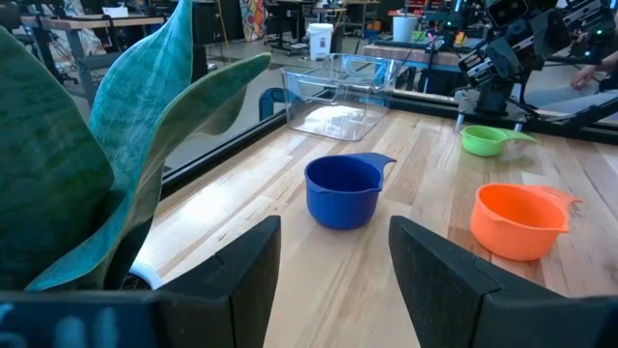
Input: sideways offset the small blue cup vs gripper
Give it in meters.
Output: Approximately 0.028 m right.
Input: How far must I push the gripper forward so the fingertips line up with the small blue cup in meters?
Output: The small blue cup is 0.257 m ahead.
